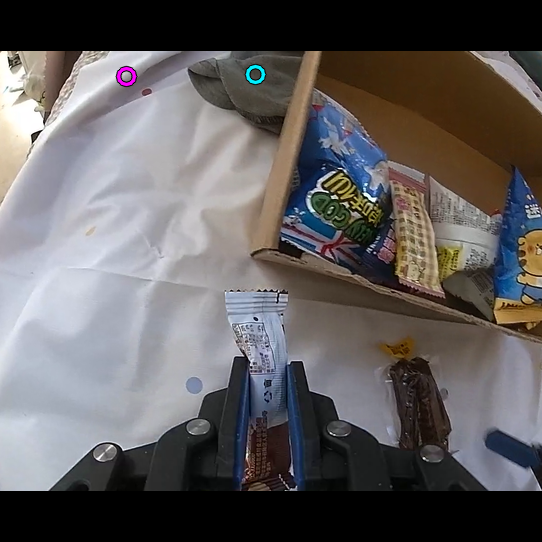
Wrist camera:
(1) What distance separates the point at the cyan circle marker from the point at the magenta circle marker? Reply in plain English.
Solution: Best guess: 12.1 cm.
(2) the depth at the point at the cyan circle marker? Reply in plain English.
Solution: Estimated at 24.2 cm.
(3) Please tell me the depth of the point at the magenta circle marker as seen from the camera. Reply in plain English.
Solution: That's 22.1 cm.
